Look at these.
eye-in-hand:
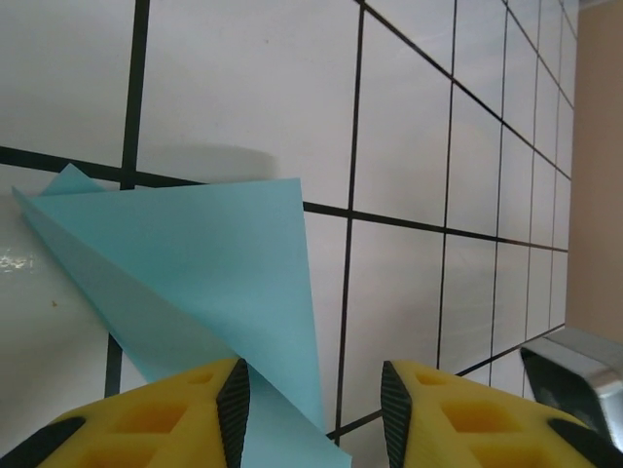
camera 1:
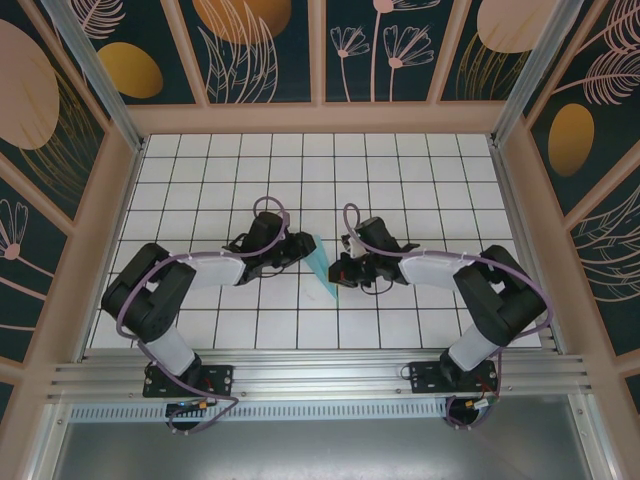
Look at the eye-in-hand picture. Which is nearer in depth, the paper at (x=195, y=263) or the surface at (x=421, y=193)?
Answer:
That's the paper at (x=195, y=263).
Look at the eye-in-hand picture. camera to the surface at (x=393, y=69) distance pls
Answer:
0.202 m, roughly.
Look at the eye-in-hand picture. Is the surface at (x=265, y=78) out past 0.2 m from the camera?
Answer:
No
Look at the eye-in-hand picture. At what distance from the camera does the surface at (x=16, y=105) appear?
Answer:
Roughly 0.088 m.
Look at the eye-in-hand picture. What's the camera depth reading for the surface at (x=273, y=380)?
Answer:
That's 0.146 m.
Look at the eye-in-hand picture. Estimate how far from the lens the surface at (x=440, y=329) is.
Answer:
It's roughly 0.249 m from the lens.
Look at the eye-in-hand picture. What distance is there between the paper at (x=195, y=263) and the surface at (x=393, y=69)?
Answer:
Looks like 0.149 m.
